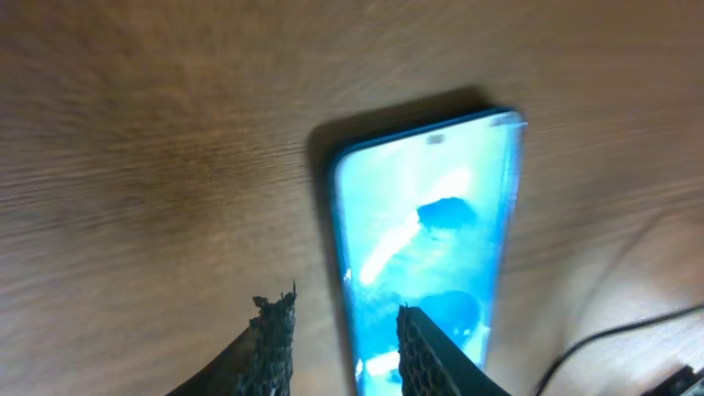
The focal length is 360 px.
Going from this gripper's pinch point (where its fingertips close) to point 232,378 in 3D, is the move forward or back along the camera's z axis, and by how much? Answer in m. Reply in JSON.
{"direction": "back", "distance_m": 0.038}

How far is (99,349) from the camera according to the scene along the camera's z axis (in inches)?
4.19

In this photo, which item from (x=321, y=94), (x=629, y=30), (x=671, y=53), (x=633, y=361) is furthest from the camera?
(x=633, y=361)

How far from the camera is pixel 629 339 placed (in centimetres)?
33.8

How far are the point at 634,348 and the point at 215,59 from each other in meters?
0.46

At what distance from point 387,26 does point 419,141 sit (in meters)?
0.04

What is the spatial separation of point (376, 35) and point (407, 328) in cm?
8.3

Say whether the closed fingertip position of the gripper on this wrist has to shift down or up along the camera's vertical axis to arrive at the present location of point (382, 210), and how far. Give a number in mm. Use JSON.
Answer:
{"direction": "up", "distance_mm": 30}

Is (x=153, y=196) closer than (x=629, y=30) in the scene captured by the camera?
Yes

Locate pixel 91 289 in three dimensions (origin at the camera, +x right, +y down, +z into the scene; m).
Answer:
(-0.073, 0.025, 0.098)

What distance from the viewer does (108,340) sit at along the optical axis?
0.349ft

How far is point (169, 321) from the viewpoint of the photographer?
11.3 cm

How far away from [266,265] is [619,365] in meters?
0.41

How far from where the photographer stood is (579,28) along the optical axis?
14.1 cm

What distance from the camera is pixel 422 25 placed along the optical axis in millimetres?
111

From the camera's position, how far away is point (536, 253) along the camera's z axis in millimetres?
195

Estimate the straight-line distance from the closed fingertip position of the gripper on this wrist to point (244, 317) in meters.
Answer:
0.05

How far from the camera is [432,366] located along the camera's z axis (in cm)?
6.9

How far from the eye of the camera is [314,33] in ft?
0.32

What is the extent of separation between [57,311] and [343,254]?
84mm

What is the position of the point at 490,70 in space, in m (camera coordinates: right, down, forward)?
(0.050, -0.047, 0.130)

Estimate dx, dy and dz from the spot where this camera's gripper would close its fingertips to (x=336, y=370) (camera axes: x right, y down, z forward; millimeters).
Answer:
(-6, 43, 64)

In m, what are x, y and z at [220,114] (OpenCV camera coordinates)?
(-0.035, -0.022, 0.095)

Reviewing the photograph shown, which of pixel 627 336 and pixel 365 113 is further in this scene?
pixel 627 336

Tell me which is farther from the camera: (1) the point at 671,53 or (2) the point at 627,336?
(2) the point at 627,336

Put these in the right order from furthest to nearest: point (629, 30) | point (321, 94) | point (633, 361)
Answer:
1. point (633, 361)
2. point (629, 30)
3. point (321, 94)
